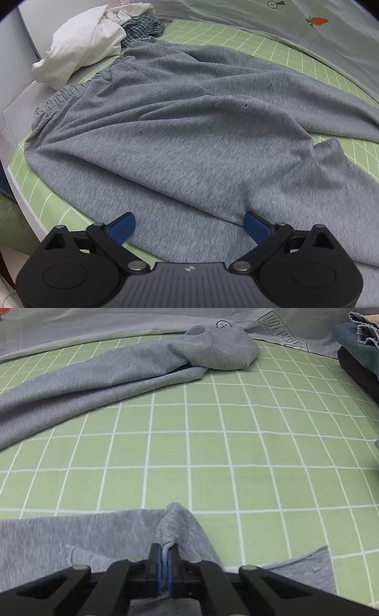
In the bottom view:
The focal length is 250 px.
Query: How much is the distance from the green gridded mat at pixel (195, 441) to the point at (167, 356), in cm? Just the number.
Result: 14.3
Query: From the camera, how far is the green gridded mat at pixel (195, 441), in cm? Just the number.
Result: 25.1
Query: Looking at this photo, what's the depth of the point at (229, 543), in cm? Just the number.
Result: 18.3
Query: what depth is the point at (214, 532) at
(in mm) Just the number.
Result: 189
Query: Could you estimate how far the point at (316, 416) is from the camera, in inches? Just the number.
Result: 11.4
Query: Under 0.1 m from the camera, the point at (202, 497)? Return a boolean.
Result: False
